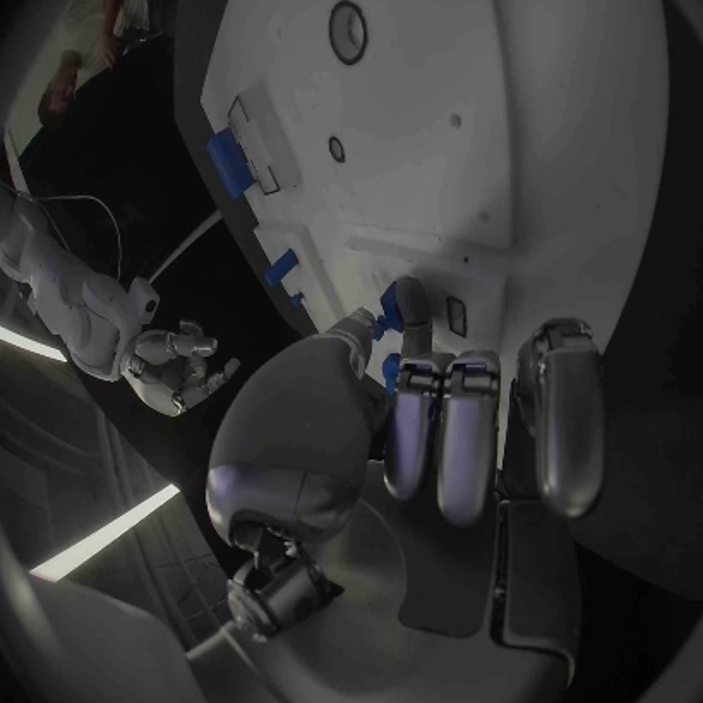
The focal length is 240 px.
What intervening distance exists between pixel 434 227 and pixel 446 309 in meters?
0.041

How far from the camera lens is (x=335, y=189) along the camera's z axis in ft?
0.415

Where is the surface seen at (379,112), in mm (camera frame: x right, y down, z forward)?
(10, -77, 73)

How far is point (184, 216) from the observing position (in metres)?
1.077

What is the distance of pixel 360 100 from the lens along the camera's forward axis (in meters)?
0.075

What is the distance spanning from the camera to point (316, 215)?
0.179 metres

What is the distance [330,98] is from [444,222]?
0.245ft

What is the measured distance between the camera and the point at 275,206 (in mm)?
231

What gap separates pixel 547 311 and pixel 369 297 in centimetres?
12.7

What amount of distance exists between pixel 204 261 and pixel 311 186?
1.364m

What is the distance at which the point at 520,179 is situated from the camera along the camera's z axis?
0.057 m

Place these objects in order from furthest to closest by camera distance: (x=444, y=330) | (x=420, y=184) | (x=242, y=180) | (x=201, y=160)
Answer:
(x=201, y=160) → (x=242, y=180) → (x=444, y=330) → (x=420, y=184)

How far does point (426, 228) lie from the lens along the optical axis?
9.6 cm

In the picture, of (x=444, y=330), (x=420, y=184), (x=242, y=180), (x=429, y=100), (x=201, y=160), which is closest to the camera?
(x=429, y=100)

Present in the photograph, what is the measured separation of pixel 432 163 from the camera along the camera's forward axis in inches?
2.85

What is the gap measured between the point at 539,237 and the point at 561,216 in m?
0.012

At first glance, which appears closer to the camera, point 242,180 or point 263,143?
point 263,143

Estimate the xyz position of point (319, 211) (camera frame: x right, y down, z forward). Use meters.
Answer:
(-0.027, -0.089, 0.171)

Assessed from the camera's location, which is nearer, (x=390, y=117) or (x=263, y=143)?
(x=390, y=117)

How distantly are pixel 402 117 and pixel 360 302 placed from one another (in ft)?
0.499

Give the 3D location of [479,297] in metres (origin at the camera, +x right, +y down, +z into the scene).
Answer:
(0.059, -0.020, 0.096)

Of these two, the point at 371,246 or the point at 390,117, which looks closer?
the point at 390,117

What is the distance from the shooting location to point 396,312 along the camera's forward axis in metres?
0.131
